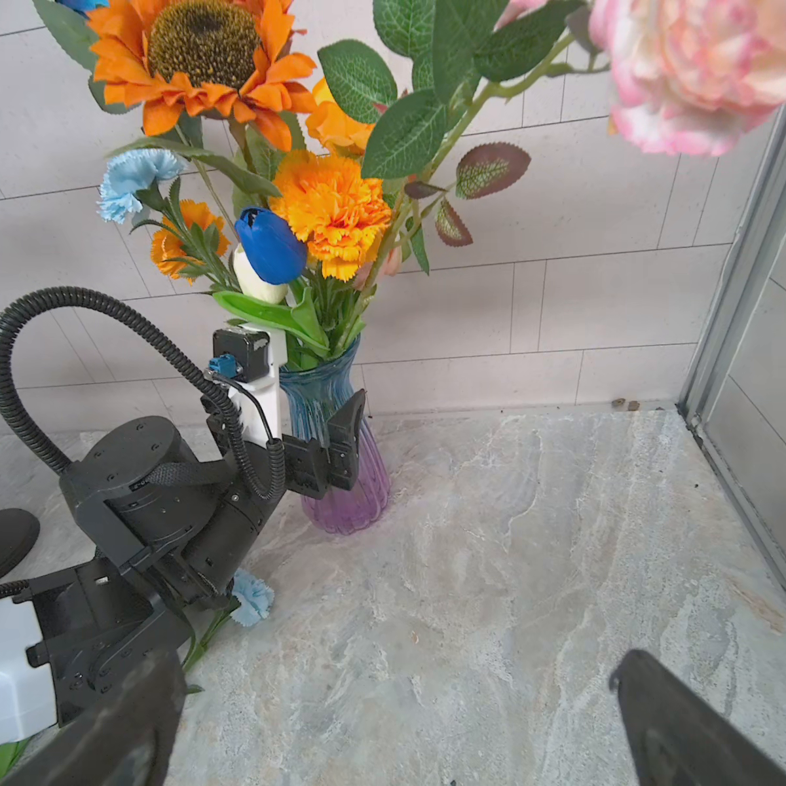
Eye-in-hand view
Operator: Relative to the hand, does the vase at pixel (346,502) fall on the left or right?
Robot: Left
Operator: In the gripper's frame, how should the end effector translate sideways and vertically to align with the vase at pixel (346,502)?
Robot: Left: 2.6in; down: 8.8in
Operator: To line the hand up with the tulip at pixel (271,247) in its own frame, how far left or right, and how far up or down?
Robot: Left: 3.2in; up: 2.0in
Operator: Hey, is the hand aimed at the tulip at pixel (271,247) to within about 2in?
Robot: No
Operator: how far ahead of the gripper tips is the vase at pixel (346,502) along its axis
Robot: 13.4in
